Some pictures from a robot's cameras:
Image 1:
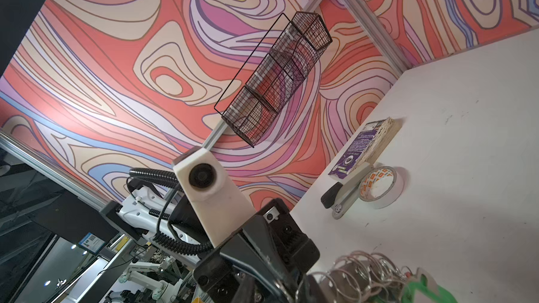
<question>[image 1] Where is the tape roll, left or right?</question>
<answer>Right.</answer>
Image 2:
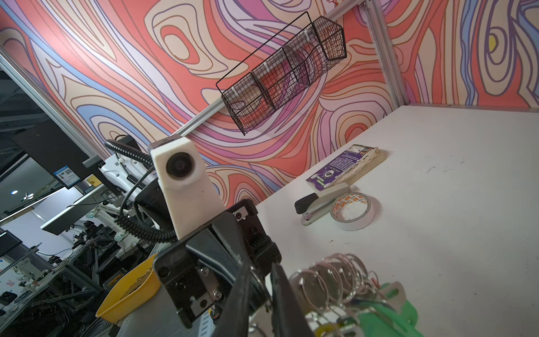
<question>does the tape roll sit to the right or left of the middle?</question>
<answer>Right.</answer>
